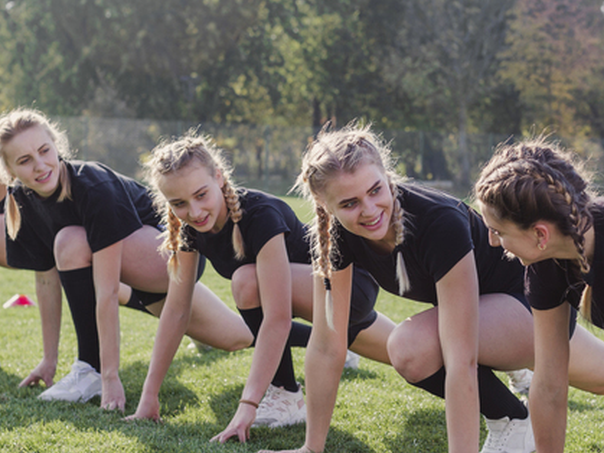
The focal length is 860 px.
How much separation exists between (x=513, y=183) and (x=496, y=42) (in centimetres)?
3239

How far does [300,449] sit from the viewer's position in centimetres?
372

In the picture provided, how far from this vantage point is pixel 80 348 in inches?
188

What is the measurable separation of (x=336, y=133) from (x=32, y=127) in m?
1.97

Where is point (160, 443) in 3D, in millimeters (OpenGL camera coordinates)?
(-621, -955, -3834)

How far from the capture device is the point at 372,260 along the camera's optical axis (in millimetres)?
3551

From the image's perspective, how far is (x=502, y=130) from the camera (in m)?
36.6

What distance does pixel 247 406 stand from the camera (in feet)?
12.6

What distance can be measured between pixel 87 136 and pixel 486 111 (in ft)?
56.1

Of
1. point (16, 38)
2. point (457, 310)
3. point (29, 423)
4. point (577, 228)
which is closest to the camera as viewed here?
point (577, 228)

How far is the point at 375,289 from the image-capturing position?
435cm

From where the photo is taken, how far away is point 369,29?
109 feet

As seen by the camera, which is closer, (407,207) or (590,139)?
(407,207)

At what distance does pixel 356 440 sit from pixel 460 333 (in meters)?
0.94

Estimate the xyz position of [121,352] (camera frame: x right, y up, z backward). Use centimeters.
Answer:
(-120, -84, -580)

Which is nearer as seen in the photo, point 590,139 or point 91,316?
point 91,316

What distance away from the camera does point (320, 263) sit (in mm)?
3522

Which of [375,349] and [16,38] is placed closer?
[375,349]

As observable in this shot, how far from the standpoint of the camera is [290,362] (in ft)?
14.7

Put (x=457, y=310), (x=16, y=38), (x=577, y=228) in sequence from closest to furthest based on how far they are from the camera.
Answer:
(x=577, y=228) < (x=457, y=310) < (x=16, y=38)

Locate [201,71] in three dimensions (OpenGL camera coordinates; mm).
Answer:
(-3657, 5629, -31340)

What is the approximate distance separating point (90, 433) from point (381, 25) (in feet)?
101

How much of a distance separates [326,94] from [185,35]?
658 centimetres
